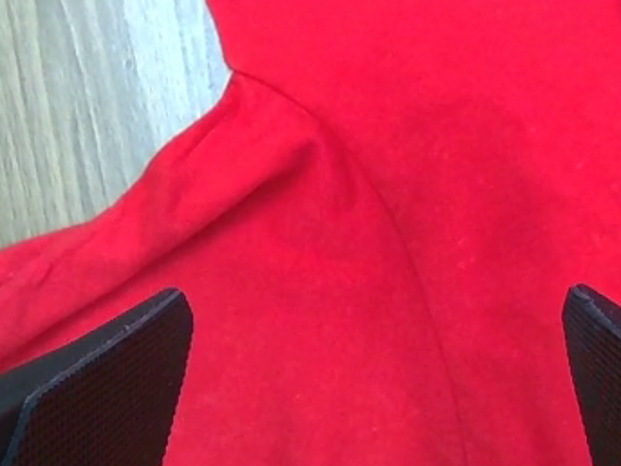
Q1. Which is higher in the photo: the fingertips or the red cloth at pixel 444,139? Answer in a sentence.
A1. The red cloth at pixel 444,139 is higher in the photo.

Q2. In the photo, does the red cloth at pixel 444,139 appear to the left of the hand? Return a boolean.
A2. False

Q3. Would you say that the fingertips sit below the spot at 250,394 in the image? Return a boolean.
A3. False.

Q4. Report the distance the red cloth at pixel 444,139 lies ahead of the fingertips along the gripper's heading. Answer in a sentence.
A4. Counting only the direction the gripper points, the red cloth at pixel 444,139 is ahead of the jaw tips by 10.3 centimetres.

